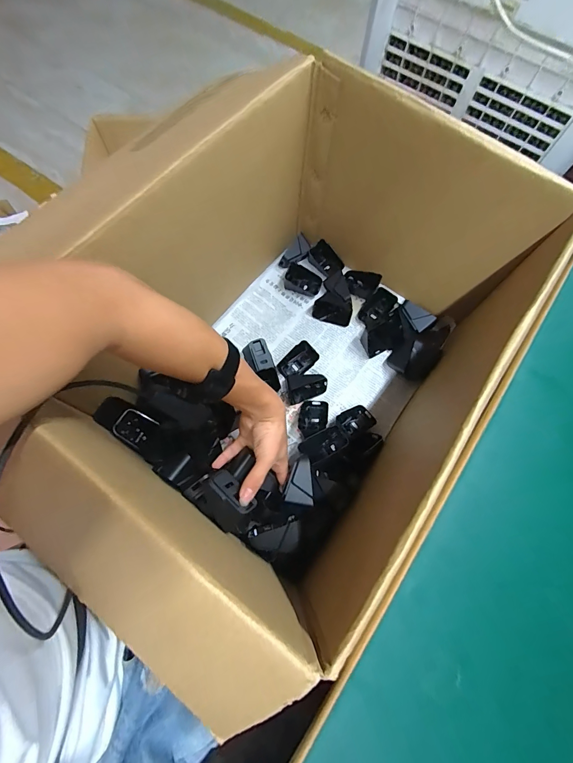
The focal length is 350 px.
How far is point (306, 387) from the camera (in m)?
0.61
